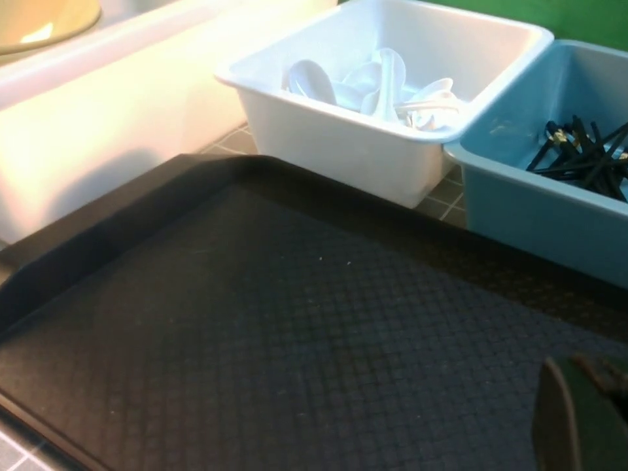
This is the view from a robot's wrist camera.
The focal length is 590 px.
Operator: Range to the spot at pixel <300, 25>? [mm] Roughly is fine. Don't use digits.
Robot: five hundred eighty-four millimetres
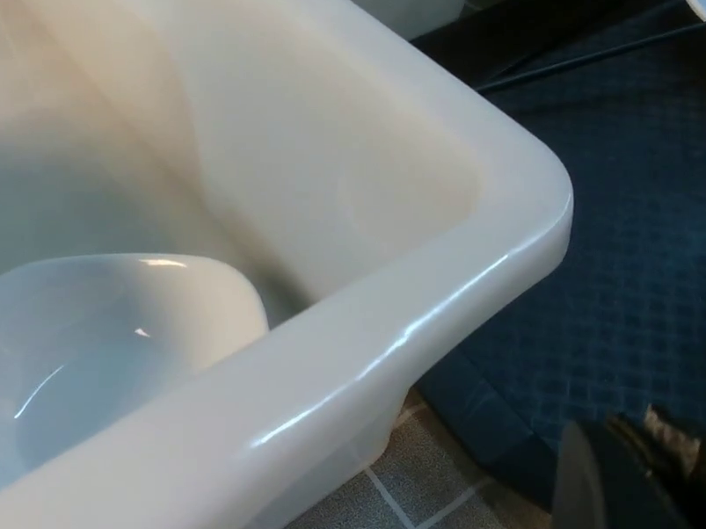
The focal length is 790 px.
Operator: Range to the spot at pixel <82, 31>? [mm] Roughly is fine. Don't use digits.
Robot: four hundred forty-three millimetres
